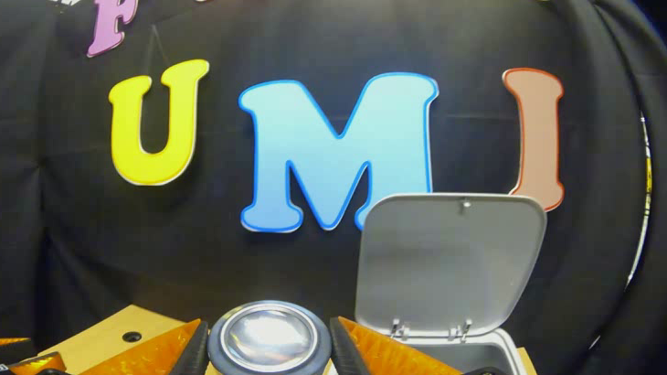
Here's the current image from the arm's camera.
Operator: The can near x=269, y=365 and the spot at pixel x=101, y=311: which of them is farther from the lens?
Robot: It would be the spot at pixel x=101, y=311.
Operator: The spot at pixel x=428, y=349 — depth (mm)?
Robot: Somewhere near 289mm.
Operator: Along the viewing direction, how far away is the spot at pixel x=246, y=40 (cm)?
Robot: Its depth is about 50.6cm.
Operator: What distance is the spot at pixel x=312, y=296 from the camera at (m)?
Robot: About 0.530m.
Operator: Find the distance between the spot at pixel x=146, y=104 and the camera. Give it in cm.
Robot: 53.3cm.
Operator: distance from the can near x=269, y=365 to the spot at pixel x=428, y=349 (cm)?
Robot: Roughly 27.4cm.
